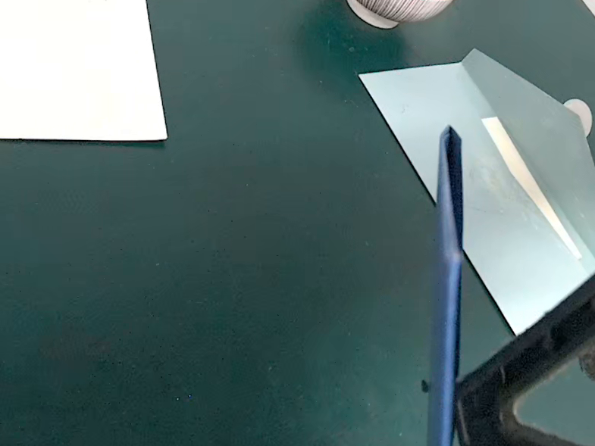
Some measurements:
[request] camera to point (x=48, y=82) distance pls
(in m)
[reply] 0.304 m, roughly.
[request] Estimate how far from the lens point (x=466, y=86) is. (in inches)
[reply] Depth: 16.1 in.
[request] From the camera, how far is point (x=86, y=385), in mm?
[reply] Maybe 237 mm.
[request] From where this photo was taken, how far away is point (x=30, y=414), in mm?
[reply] 228 mm from the camera.
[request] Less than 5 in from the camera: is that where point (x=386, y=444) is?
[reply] No.
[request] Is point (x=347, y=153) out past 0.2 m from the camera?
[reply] Yes.
